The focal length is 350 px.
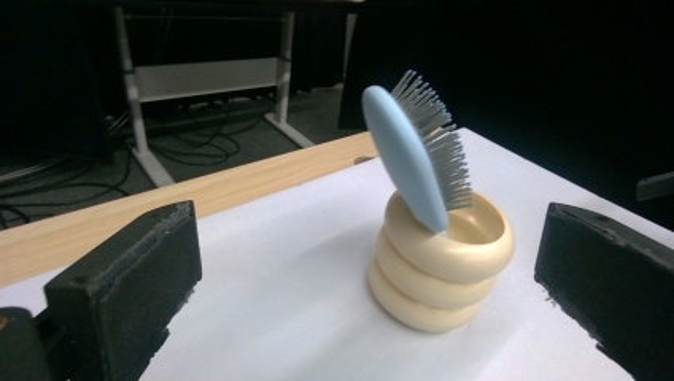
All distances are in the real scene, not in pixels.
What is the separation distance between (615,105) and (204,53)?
1.581 metres

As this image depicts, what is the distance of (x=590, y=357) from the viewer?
29.9cm

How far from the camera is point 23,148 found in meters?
1.206

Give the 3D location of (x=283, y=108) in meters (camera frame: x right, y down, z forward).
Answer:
(-0.290, -0.446, 1.879)

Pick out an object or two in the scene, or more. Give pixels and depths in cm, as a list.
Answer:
- brush [414, 154]: 18.1 cm
- holder [441, 273]: 24.6 cm

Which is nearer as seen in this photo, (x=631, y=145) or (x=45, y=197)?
(x=631, y=145)

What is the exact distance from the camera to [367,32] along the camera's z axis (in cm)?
154.0

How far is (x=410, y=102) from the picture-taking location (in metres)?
0.189

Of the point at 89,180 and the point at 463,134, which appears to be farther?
the point at 89,180

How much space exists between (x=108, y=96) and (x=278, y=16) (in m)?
0.846

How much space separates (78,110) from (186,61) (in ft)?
1.707

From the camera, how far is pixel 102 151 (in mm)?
1271

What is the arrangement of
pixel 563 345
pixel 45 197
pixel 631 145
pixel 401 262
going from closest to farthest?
pixel 401 262
pixel 563 345
pixel 631 145
pixel 45 197

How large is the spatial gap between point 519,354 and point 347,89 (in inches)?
63.05

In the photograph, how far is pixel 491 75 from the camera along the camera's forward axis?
1301mm

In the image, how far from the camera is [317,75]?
237.4 cm

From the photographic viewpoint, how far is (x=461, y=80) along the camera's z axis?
1.394 m

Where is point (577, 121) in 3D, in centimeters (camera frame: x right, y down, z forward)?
(79.8, -23.0, 113.5)
